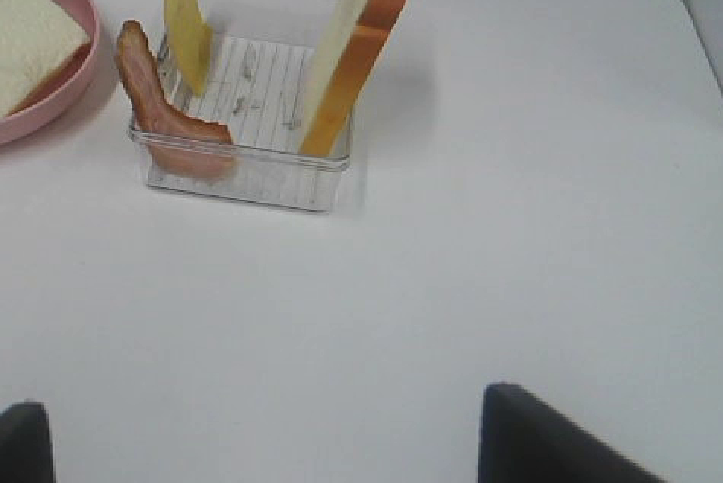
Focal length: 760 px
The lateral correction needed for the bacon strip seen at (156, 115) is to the left.
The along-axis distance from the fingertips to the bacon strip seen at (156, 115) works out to 35.1 cm.
